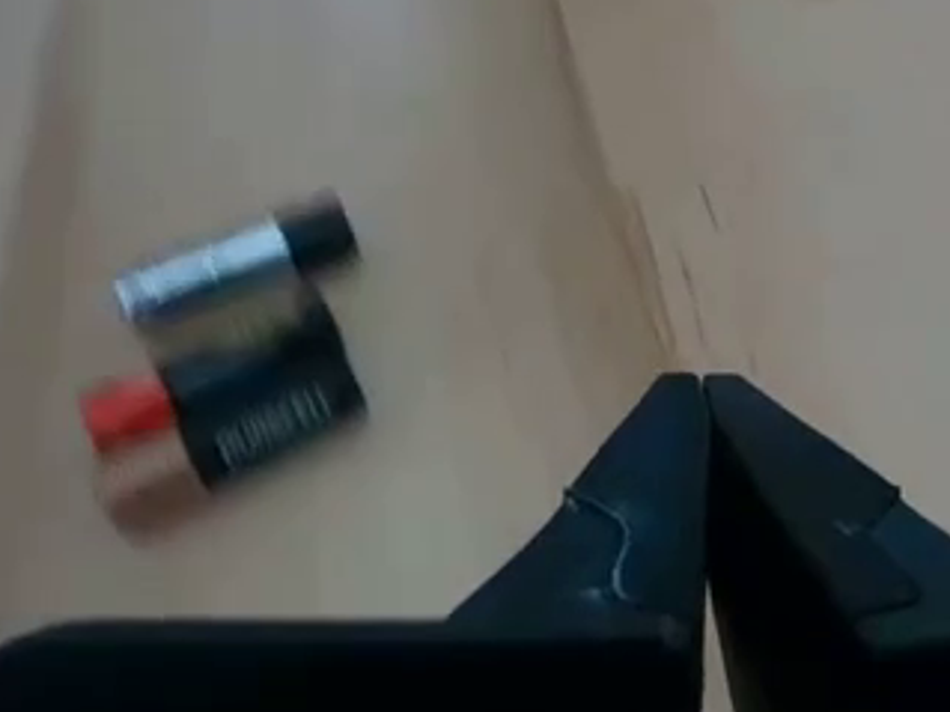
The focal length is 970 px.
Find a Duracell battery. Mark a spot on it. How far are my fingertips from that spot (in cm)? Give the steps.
Where the fingertips would meet: pixel (694, 415), depth ≈ 10.9 cm
Duracell battery: pixel (218, 293), depth ≈ 20.1 cm
Forward = object depth - fingertip depth = 20.1 - 10.9 = 9.2 cm
Right of the fingertips ≈ -9.0 cm
Down from the fingertips ≈ -1.0 cm
Total distance = sqrt(forward^2 + right^2 + down^2) = sqrt(9.2^2 + (-9.0)^2 + (-1.0)^2) = 12.9 cm
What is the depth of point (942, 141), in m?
0.244
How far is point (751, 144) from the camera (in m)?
0.241
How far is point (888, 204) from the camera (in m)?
0.230
